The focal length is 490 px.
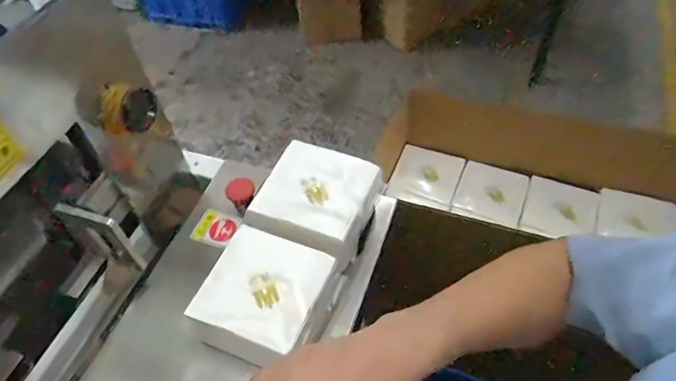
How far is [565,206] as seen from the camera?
34.42 inches

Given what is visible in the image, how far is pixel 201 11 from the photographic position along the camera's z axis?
234.1 cm

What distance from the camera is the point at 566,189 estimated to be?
2.943 feet

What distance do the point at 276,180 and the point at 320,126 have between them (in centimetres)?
132.2

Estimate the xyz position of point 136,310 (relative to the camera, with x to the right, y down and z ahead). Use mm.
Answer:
(-279, 166, 678)

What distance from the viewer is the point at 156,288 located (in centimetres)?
71.7

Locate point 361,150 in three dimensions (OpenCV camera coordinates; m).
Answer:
(0.091, -0.152, 1.878)

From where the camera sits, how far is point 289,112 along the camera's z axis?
6.173 feet

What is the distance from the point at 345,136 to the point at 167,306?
1253 millimetres

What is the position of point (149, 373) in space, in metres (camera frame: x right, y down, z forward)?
(-0.251, 0.243, 0.650)

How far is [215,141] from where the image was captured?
1.911 meters

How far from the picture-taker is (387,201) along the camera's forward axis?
66.7 cm

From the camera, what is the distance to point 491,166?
0.915 meters

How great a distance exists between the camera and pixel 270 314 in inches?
18.74

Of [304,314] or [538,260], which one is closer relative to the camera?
[538,260]

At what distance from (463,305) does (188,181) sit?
44.9 centimetres

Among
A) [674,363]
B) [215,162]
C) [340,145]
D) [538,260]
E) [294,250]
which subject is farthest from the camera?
[340,145]

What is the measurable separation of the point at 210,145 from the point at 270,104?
280 millimetres

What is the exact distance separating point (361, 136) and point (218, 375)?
4.154ft

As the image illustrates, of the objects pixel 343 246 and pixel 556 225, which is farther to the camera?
pixel 556 225

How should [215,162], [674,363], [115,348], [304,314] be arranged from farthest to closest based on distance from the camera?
1. [215,162]
2. [115,348]
3. [304,314]
4. [674,363]

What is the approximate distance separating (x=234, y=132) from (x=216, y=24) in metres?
0.835

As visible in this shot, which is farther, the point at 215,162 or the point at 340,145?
the point at 340,145
